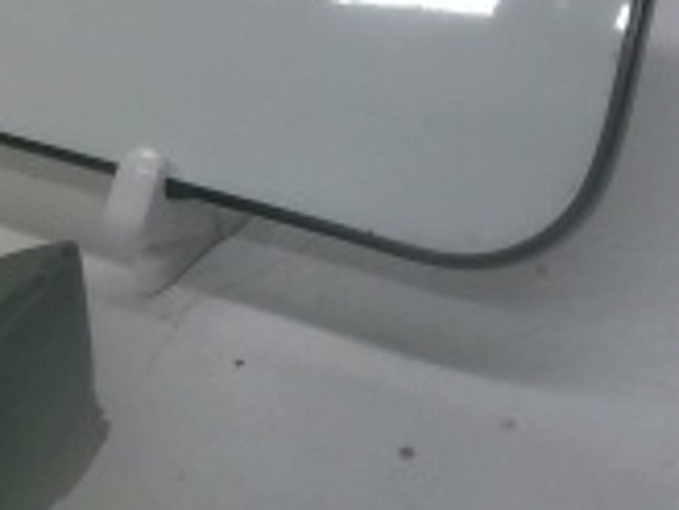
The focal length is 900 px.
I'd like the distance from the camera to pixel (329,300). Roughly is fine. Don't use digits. Twenty-two centimetres
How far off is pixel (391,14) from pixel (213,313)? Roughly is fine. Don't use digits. Eight centimetres
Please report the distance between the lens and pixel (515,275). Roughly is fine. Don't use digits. Twenty-two centimetres
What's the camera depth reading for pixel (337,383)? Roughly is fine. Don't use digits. Twenty centimetres
